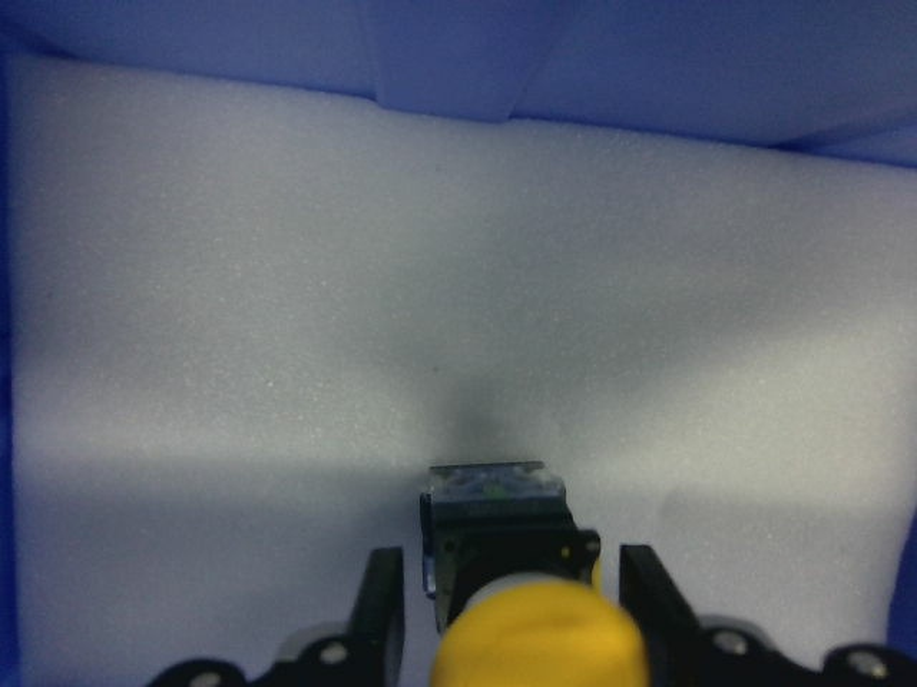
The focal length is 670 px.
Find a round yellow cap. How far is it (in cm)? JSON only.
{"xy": [539, 633], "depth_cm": 11.0}
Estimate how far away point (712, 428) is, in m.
0.19
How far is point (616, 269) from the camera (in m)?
0.18
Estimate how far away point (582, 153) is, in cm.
17.5
